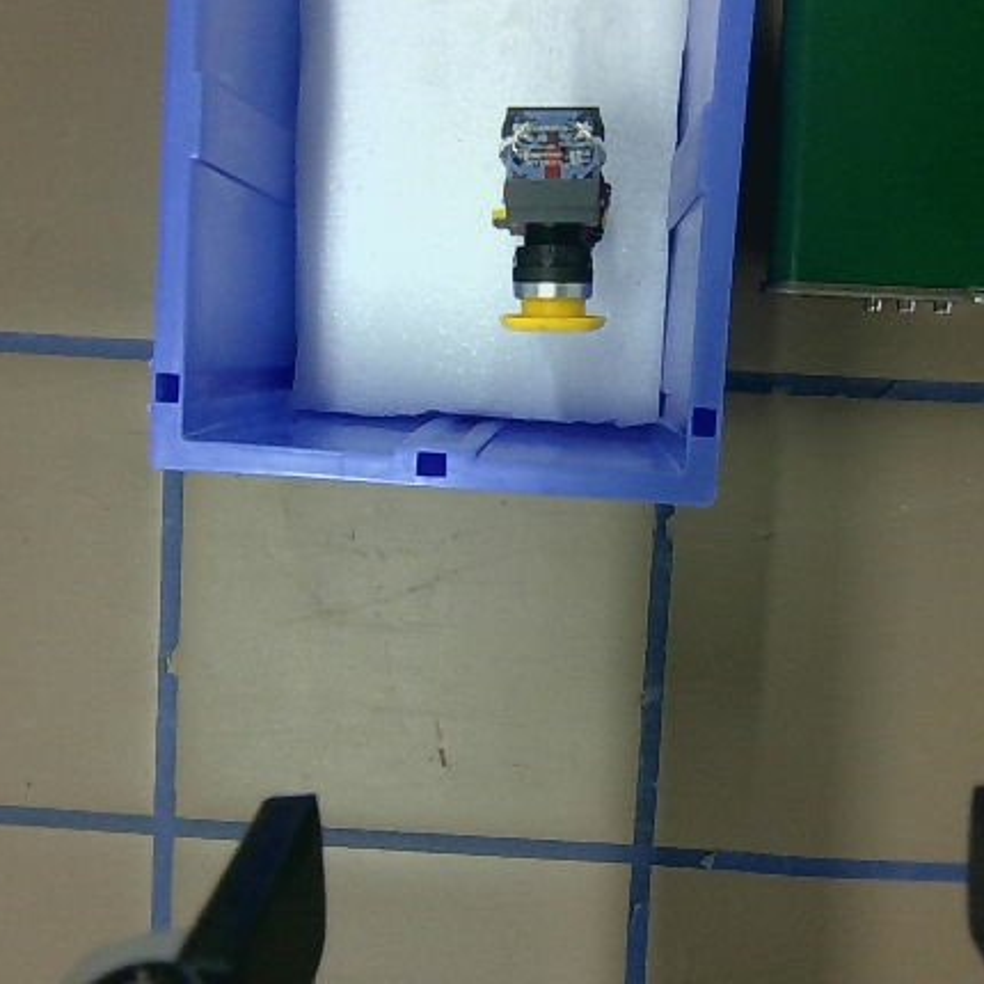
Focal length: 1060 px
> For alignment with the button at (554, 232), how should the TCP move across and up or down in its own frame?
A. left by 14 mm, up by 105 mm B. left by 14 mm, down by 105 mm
A
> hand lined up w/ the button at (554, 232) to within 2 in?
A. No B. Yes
A
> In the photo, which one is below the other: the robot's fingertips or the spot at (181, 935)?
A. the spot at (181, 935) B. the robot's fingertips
A
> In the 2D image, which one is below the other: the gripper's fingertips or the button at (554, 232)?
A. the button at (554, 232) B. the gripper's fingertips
B
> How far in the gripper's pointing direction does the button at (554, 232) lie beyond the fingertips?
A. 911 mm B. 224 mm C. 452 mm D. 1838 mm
B
